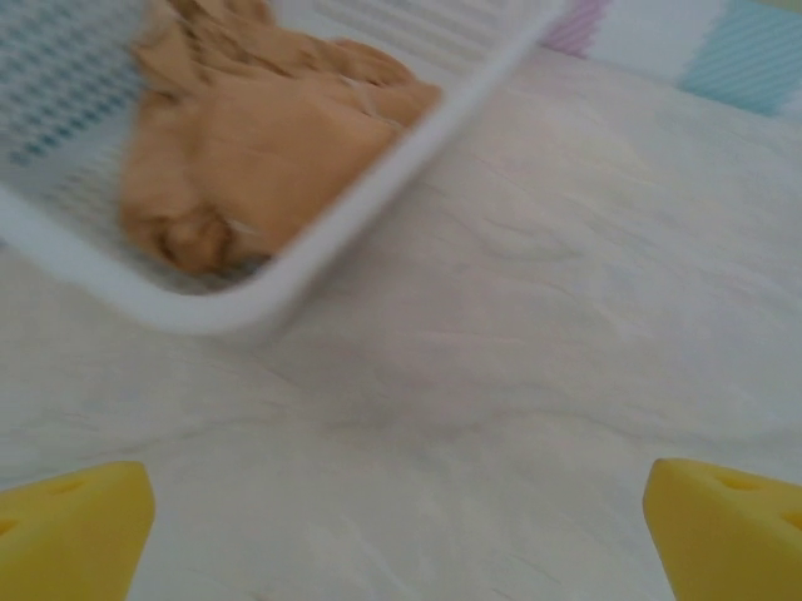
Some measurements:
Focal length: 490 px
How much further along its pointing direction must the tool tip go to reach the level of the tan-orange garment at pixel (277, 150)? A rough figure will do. About 174 mm
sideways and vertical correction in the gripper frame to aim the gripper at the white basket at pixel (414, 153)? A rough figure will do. Right 8 mm, then up 38 mm
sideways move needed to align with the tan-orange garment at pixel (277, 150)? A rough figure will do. Left 56 mm
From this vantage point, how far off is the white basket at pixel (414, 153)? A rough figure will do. About 208 mm
